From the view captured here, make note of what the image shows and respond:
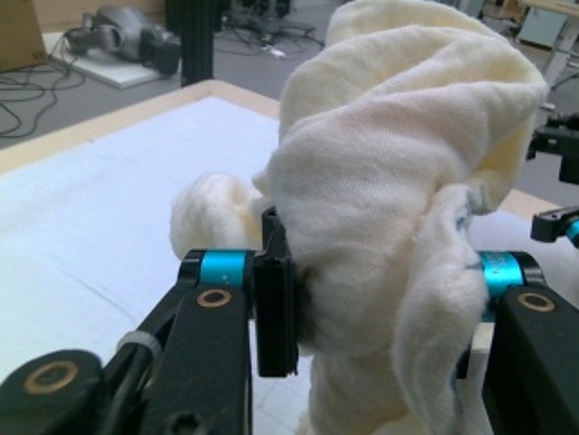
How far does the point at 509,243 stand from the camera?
0.383 metres

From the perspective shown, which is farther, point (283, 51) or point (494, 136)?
point (283, 51)

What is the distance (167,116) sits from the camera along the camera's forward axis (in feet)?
1.649

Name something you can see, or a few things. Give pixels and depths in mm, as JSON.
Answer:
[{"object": "cloth", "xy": [398, 202], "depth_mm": 82}]

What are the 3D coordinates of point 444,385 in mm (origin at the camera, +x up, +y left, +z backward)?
(-31, -28, -70)

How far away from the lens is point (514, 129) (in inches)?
3.60

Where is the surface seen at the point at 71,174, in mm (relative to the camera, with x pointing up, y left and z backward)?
(40, 205, -381)

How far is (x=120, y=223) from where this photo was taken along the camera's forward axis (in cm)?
33.6

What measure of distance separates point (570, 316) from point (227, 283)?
6.5 cm

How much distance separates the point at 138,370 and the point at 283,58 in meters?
3.065

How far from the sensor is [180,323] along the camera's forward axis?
66 mm

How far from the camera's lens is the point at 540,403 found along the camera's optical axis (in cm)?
5.5

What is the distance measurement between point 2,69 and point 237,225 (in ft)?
8.245

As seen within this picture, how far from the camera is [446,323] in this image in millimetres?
66

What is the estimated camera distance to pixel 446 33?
9.6cm

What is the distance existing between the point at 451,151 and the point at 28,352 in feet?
0.857

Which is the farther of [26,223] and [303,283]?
[26,223]

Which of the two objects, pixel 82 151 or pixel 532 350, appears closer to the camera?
pixel 532 350
